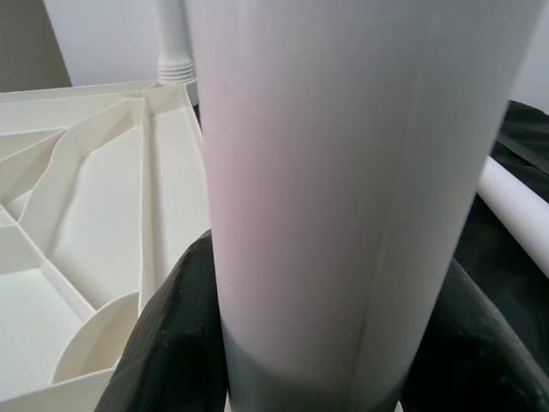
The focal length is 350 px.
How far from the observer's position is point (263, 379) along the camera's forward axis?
0.189 ft

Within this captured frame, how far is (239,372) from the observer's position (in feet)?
0.20

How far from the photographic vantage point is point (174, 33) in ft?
1.35

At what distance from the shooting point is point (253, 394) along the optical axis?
0.06 metres

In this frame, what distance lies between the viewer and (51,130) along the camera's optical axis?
1.147 ft

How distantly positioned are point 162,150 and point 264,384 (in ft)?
0.88

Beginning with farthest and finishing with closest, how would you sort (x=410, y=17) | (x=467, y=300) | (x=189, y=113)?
(x=189, y=113)
(x=467, y=300)
(x=410, y=17)

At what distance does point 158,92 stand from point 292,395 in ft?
1.32

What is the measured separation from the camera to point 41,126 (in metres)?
0.35

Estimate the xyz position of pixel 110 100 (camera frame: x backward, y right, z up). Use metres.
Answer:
(-0.387, -0.182, 0.111)

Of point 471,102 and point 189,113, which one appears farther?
point 189,113

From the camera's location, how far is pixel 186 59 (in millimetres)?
422

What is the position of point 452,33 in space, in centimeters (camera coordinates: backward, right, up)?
(-4.0, 2.1, 1.9)

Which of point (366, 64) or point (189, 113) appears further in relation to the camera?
point (189, 113)

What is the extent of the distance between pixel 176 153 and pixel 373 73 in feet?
0.87

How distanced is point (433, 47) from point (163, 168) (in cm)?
24.8

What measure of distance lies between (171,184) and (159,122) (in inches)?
5.70

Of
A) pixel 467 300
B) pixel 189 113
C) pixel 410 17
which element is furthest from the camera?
pixel 189 113

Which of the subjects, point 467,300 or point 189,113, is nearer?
point 467,300

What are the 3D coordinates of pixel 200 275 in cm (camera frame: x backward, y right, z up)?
(-6.5, -1.4, -1.4)

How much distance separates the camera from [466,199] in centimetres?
5.5

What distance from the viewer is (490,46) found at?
4.1cm
